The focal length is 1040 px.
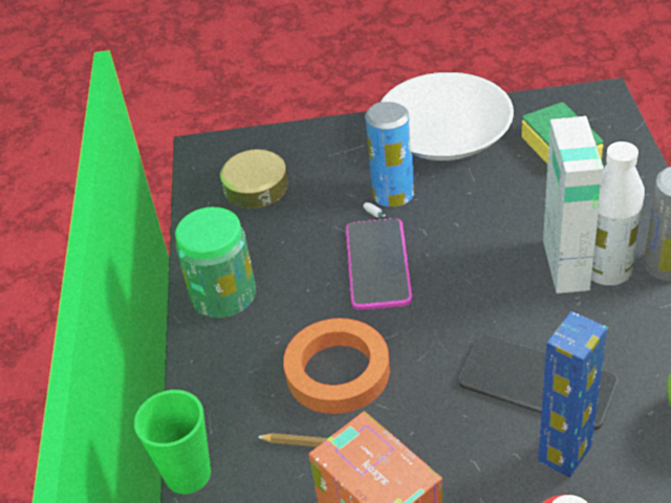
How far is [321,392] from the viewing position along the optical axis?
3.598 ft

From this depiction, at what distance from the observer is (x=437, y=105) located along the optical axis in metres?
1.457

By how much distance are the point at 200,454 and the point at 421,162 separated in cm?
54.5

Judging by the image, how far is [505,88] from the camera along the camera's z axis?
291.7 centimetres

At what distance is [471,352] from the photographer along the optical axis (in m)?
1.137

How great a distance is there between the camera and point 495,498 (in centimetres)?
101.4

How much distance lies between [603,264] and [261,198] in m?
0.437

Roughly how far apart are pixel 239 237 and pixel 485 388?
31.8 centimetres

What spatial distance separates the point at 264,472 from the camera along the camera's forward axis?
3.480ft

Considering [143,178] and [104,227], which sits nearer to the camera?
[104,227]

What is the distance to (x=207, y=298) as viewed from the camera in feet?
3.905

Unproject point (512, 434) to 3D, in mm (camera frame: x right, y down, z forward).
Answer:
(181, 187, 1065)

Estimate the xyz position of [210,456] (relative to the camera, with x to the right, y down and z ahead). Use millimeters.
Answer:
(-130, 213, 1081)

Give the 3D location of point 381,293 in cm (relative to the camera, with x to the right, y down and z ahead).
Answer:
(5.3, 4.9, 121.2)

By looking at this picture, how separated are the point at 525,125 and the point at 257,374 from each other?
50.8 centimetres

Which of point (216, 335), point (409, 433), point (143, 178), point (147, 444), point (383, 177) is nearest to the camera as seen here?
point (147, 444)

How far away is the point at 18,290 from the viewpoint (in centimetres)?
251.9

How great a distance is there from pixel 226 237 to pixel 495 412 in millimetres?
347

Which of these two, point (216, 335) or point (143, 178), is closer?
point (216, 335)

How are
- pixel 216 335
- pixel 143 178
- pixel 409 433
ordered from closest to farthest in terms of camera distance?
pixel 409 433
pixel 216 335
pixel 143 178

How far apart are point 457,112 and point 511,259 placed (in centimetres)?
29.2

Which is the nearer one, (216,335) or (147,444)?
(147,444)

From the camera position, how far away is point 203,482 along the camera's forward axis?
1.052m
